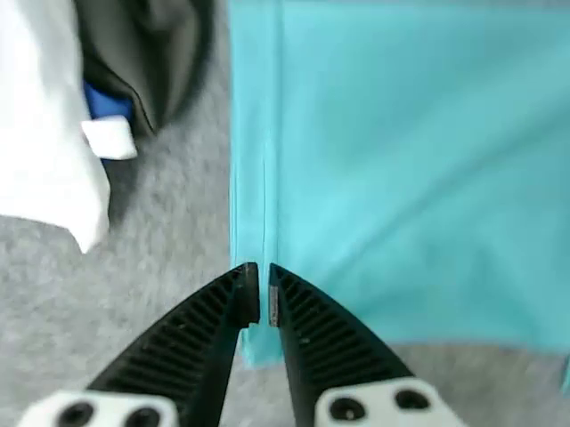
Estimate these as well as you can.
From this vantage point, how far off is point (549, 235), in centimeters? 18.4 centimeters from the camera.
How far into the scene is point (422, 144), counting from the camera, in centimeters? 17.1 centimeters or so.
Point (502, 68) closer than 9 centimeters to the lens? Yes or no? no
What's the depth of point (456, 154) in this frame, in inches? 6.8 inches or so.
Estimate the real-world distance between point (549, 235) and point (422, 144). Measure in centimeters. They're about 7.5 centimeters apart.
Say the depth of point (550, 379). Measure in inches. The depth is 8.9 inches.
